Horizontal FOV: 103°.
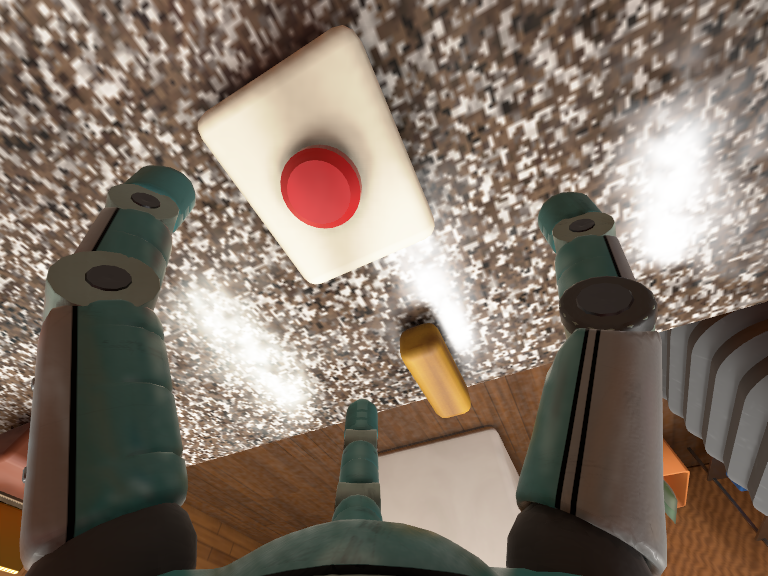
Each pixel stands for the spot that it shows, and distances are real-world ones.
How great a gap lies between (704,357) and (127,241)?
2.477 feet

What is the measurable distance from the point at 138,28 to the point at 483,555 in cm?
199.1

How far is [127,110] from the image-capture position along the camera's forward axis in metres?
0.184

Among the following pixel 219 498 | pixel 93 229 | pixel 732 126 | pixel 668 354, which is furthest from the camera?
pixel 219 498

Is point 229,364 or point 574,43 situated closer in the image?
point 574,43

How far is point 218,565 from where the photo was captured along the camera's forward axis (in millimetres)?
2673

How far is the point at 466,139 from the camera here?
0.190 m

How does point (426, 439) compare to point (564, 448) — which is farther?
point (426, 439)

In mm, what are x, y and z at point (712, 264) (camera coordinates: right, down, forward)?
(253, -18, 236)

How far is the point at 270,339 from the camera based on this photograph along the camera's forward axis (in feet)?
0.936

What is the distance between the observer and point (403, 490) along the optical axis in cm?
183.4

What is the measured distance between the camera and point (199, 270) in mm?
245

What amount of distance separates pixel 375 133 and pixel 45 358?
15.4 cm

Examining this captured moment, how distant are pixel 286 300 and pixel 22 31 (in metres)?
0.208

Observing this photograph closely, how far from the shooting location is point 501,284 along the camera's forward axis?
0.248 metres

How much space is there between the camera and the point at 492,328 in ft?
0.900

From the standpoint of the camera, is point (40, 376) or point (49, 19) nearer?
point (40, 376)

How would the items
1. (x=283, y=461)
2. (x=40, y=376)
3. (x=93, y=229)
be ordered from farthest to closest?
1. (x=283, y=461)
2. (x=93, y=229)
3. (x=40, y=376)

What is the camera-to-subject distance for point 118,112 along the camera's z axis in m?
0.184

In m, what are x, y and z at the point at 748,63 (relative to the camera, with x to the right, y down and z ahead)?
(0.199, -0.123, 0.167)

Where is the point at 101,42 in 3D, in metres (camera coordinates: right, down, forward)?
(-0.153, -0.133, 0.166)

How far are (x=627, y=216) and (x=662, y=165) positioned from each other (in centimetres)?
3.5

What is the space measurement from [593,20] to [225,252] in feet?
0.876
